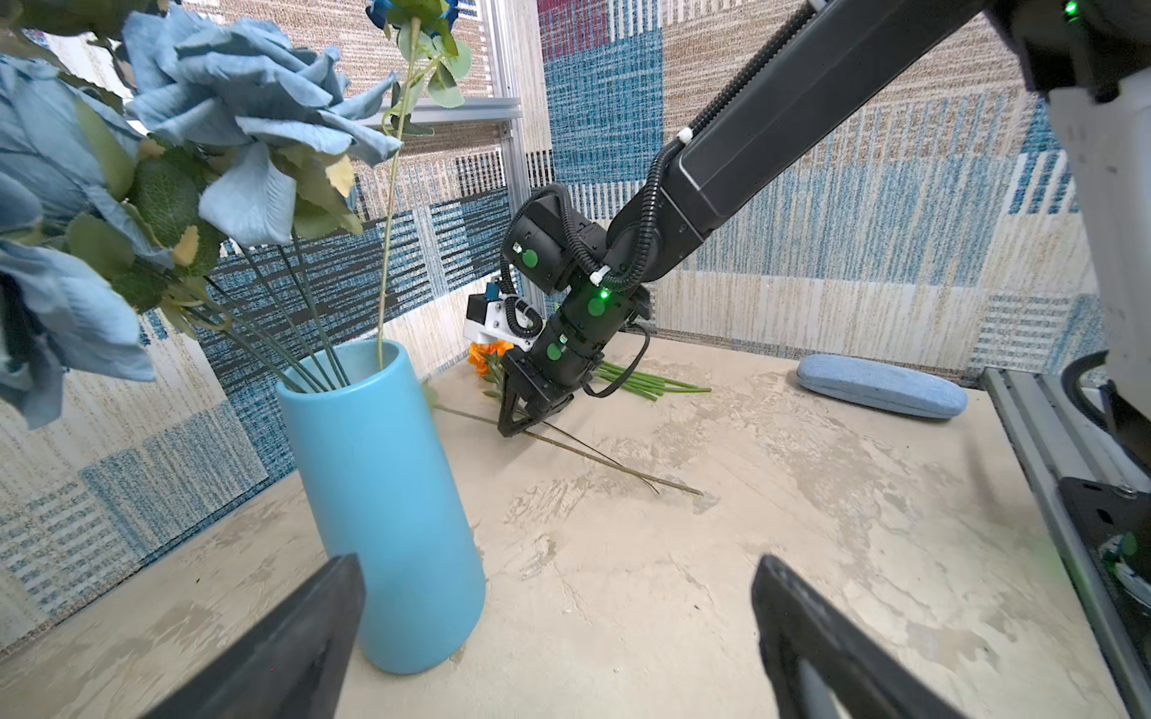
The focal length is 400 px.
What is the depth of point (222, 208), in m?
0.162
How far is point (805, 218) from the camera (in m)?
0.572
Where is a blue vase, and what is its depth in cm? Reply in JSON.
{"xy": [380, 499], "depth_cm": 23.8}
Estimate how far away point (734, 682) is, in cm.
26.7
